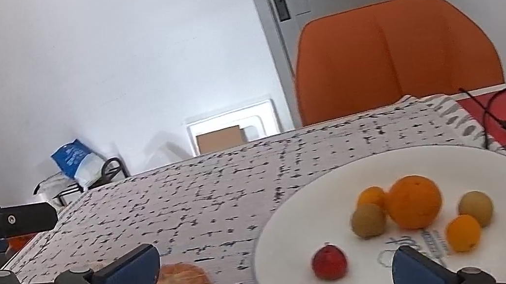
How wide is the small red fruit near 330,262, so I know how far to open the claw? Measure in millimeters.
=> 23 mm.
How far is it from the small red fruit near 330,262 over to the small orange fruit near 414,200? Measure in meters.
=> 0.073 m.
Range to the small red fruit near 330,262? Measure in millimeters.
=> 232 mm.
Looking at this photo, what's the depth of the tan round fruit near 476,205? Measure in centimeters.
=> 22.1 cm.
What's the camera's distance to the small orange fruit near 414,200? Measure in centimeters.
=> 24.3 cm.
